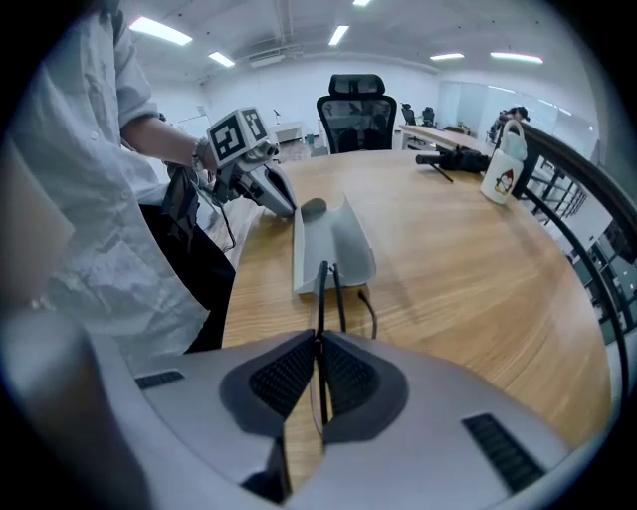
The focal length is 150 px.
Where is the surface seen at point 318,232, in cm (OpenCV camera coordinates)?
(-0.3, -3.5, 24.0)

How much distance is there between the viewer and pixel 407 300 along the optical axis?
157 mm

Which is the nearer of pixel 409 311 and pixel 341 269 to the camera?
pixel 409 311

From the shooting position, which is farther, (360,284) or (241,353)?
(360,284)

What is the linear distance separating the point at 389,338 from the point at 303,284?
0.11 m

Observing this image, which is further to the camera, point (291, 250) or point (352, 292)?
point (291, 250)

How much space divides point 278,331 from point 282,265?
92 mm

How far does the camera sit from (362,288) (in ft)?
0.58

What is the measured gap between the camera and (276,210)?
258mm

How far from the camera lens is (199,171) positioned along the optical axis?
22.8cm

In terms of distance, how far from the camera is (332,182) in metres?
0.36

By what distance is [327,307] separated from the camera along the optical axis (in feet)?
0.54

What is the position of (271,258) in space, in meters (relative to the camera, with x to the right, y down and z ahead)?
(-0.077, 0.007, 0.226)

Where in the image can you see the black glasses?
[320, 288]

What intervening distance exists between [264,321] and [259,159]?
0.24m

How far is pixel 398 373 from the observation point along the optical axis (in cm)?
4.6

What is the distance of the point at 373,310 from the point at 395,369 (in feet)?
0.37

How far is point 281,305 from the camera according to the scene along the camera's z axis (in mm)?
175
